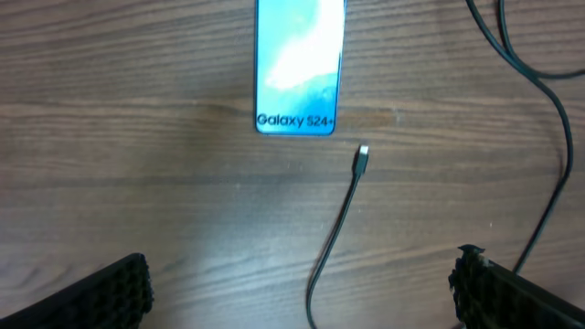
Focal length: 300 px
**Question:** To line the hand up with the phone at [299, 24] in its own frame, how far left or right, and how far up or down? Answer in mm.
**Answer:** 5 millimeters right; 69 millimeters up

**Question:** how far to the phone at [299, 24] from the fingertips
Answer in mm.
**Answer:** ~218 millimeters

